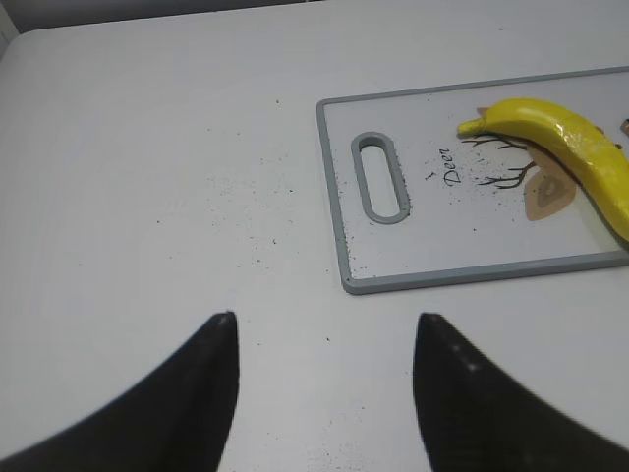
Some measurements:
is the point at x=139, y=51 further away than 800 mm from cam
no
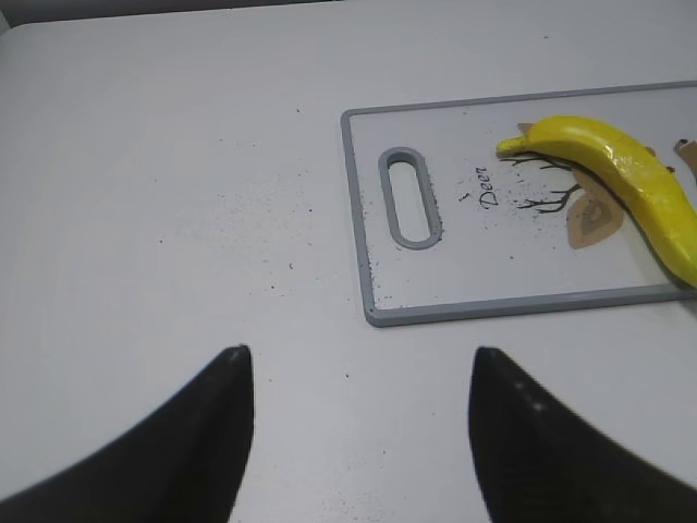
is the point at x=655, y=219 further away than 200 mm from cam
yes
